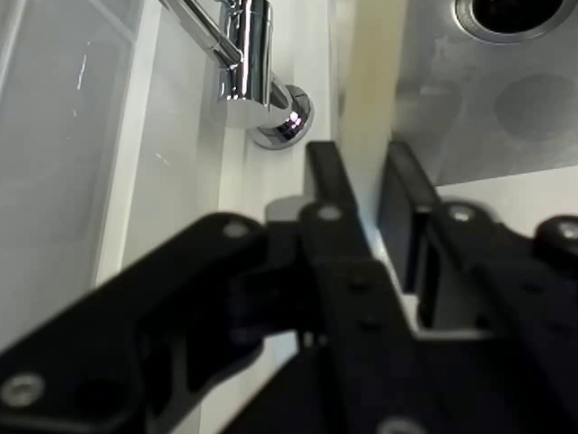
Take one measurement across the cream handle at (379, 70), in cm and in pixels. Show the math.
True size: about 1.2 cm
Edges: (348, 66), (398, 73)
Size in the image = sqrt((398 - 348)^2 + (73 - 66)^2) = 50 px
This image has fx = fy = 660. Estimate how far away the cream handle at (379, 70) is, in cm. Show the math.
Depth = focal length * true size / size in the image = 660 * 1.2 / 50 = 15.8 cm
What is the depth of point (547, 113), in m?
0.59
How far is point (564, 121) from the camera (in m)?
0.58
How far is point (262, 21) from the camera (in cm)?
45.6
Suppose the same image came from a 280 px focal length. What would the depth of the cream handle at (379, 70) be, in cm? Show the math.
Depth = focal length * true size / size in the image = 280 * 1.2 / 50 = 6.7 cm
